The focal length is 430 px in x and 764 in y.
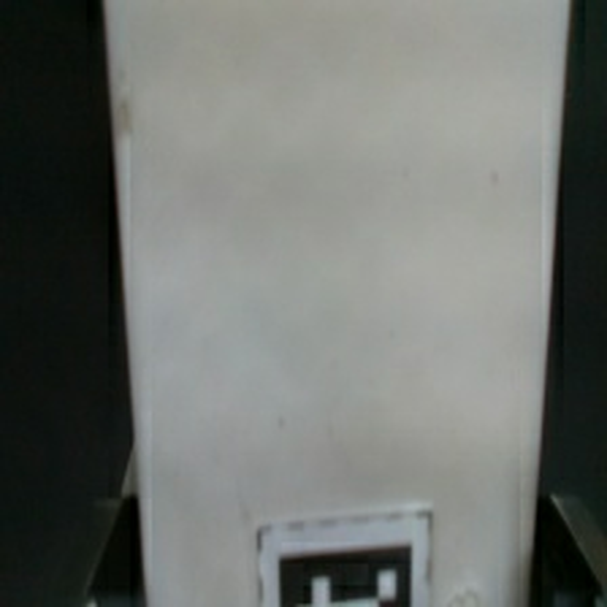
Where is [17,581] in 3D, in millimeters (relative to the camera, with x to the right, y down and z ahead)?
(-155, 85, 228)

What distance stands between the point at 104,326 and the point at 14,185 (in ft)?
0.177

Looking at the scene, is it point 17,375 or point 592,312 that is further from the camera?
point 592,312

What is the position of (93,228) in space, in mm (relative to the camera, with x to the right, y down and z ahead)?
(-105, -19, 210)

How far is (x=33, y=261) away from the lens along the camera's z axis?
0.208 metres

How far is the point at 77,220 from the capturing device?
208 mm

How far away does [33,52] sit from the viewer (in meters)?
0.195

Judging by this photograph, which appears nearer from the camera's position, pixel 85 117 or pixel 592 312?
pixel 85 117

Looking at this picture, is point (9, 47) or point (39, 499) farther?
point (39, 499)

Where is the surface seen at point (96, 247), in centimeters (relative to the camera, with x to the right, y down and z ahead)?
(-10.4, -1.4, 21.1)

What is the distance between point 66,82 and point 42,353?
0.251 feet

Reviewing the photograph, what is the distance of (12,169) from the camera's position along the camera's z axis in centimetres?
20.1

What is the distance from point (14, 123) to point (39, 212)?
25mm

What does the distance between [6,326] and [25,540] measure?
0.066 metres

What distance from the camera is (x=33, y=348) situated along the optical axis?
0.214 meters

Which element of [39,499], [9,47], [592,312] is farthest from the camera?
[592,312]

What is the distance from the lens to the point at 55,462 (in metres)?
0.220

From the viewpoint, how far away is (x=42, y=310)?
8.33 inches

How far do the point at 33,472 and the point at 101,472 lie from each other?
62 millimetres

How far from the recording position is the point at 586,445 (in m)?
0.274

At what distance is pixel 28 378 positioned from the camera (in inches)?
8.49

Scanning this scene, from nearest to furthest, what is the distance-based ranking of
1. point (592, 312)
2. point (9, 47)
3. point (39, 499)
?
point (9, 47) → point (39, 499) → point (592, 312)
